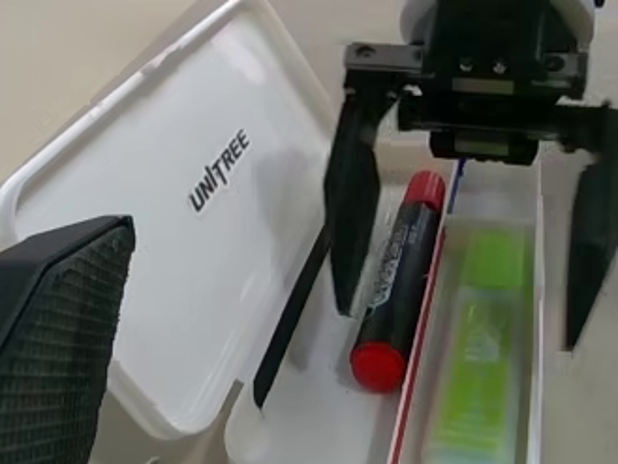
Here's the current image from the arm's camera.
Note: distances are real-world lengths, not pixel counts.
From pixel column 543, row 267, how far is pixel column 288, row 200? 4.0 in
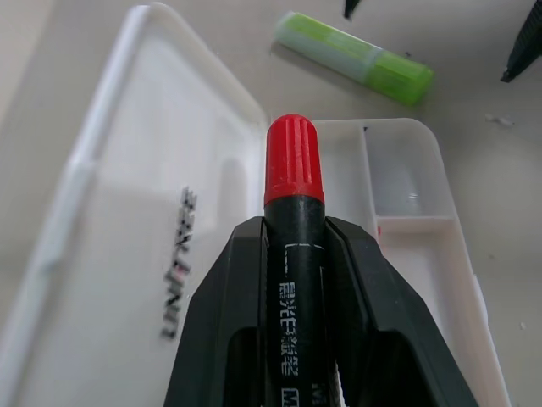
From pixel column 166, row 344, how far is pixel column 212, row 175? 2.8 in
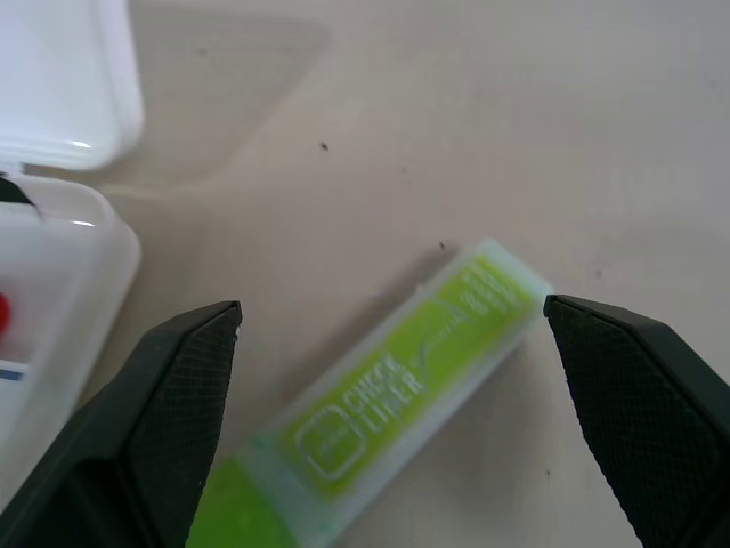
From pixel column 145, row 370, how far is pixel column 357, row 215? 3.3 in
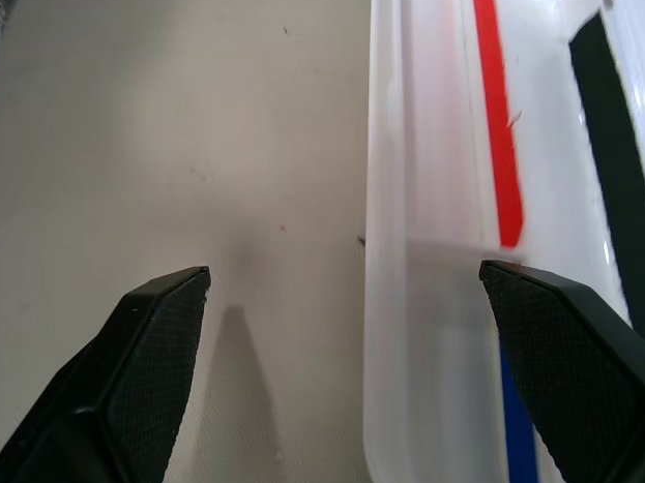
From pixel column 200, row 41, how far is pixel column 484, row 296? 5.2 in
